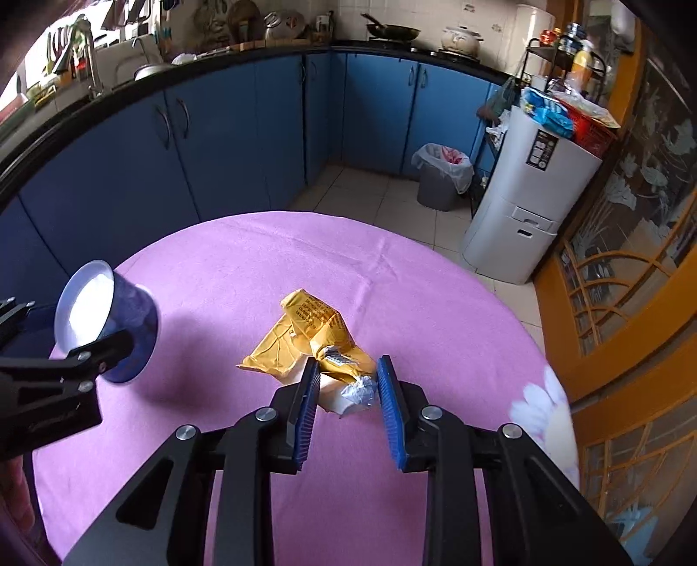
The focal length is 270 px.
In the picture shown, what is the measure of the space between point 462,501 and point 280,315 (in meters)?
0.182

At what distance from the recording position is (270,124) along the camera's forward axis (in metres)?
0.770

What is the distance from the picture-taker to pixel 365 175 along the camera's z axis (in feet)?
4.748

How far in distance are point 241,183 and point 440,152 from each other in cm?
99.1

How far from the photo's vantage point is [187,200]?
1.793ft

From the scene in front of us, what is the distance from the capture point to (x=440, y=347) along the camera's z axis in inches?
7.55

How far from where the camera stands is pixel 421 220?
1.226m

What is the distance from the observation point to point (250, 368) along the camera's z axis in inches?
5.31

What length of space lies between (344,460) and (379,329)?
99 mm

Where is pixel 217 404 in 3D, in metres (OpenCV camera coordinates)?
(-0.090, 0.076, 0.158)

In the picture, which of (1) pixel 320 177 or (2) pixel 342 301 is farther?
(1) pixel 320 177

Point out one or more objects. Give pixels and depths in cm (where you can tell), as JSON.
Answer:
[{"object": "round table", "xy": [392, 283], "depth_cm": 22.6}, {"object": "black counter", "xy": [132, 87]}, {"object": "white appliance", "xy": [532, 196], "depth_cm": 70.6}, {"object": "orange-framed glass door", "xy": [632, 261]}, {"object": "grey bin", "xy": [440, 179], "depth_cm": 114.1}, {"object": "crumpled yellow wrapper", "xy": [305, 335], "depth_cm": 13.2}]

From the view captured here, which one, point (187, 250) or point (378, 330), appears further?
point (187, 250)

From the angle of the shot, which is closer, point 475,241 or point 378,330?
point 378,330

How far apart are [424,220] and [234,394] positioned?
4.017 ft

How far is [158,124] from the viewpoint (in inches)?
14.09

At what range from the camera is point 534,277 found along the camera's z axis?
1.013 metres

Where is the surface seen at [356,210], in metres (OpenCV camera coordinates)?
(0.041, -0.404, 1.236)
